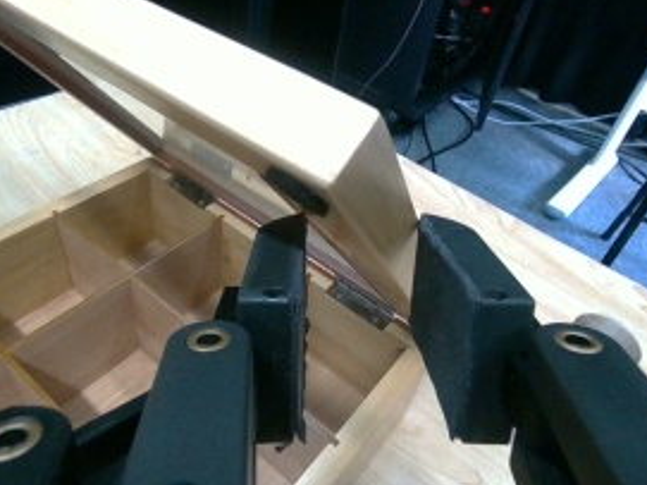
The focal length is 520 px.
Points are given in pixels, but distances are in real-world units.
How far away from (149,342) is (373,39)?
4.651 feet

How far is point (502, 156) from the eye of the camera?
175.4cm

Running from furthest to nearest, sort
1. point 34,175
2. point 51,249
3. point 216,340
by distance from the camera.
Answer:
point 34,175 → point 51,249 → point 216,340

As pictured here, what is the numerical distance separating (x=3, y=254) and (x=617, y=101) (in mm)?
2096

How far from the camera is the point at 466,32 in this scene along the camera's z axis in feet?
5.657

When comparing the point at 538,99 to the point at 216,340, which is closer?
the point at 216,340

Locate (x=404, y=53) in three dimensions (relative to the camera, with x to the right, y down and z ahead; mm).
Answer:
(238, -555, 1523)

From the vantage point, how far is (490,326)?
0.074 m

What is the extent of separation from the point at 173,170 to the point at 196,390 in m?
0.306

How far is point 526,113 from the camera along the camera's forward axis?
1952mm

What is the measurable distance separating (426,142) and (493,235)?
1.342m

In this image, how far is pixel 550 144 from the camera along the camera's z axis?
6.087 ft

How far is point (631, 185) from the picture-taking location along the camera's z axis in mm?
1716

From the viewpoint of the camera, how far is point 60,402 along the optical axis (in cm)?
28.5

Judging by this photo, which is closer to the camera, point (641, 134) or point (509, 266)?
point (509, 266)

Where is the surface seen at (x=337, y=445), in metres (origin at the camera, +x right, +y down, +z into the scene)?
(0.006, 0.087, 0.223)

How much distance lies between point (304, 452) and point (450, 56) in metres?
1.722

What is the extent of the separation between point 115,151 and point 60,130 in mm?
64

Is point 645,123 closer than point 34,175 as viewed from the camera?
No

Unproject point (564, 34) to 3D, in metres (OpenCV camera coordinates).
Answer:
(0.881, -0.761, 1.904)

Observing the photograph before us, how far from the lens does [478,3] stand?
5.960ft

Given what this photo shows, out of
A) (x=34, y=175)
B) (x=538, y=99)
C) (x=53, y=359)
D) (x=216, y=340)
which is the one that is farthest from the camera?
(x=538, y=99)

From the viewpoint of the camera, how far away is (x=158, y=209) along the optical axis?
0.362 m
